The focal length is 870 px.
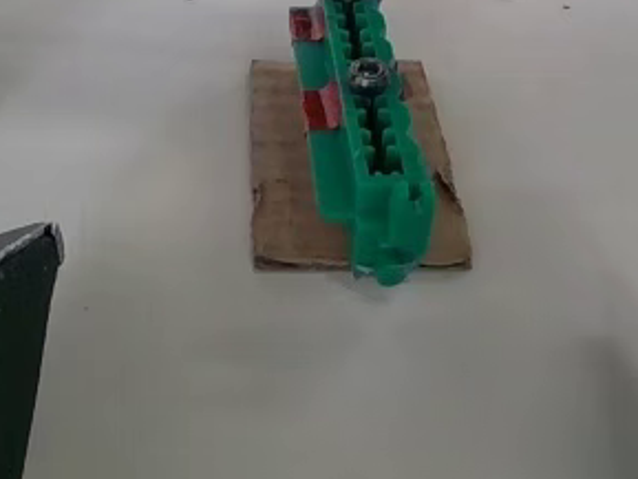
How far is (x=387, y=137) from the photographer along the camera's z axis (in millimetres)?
107

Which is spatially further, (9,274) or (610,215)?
(610,215)

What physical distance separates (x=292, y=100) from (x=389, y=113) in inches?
1.01

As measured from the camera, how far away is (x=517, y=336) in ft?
0.353

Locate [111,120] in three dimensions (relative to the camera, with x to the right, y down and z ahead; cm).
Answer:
(-3.0, -1.8, 12.6)

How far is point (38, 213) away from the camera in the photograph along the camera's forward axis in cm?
11.4

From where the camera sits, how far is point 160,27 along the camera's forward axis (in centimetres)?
14.1

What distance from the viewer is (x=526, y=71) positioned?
5.55 inches

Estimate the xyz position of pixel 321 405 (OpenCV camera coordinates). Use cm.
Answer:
(0.0, 1.9, 10.0)

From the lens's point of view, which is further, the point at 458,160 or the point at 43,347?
the point at 458,160

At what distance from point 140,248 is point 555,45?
0.080 metres

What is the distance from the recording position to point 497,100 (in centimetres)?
13.6

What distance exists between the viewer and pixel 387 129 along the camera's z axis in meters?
0.107

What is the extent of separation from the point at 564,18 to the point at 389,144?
0.209 feet

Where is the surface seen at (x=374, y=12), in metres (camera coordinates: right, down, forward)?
(0.008, -0.032, 0.121)

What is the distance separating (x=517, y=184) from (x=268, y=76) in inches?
1.62

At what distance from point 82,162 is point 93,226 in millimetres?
12

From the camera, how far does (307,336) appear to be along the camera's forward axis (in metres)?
0.105

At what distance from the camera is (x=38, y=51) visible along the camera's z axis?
13.4cm

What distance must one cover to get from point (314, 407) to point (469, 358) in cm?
2.0
